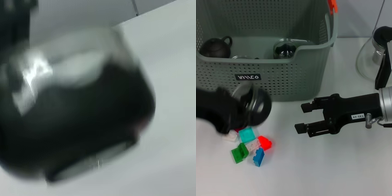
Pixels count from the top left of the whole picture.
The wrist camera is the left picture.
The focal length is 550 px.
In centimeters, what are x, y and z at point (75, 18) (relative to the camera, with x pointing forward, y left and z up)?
(80.5, 3.3, 11.7)

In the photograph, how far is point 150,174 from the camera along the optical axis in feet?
1.482

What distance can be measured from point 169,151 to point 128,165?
36mm

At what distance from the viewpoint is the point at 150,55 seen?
61.7 cm

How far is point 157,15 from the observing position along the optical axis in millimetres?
701

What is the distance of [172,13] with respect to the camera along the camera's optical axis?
69.4cm

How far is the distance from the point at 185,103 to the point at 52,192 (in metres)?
0.150

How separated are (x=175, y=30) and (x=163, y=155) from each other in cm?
22.6

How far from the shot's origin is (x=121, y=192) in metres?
0.444

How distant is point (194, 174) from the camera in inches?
17.22

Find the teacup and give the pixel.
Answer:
(76, 96)

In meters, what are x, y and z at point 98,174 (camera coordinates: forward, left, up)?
(0.470, 0.000, -0.065)

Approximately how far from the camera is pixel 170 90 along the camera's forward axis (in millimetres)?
546

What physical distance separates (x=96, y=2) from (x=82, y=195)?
0.407 meters

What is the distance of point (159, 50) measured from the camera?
0.621 meters
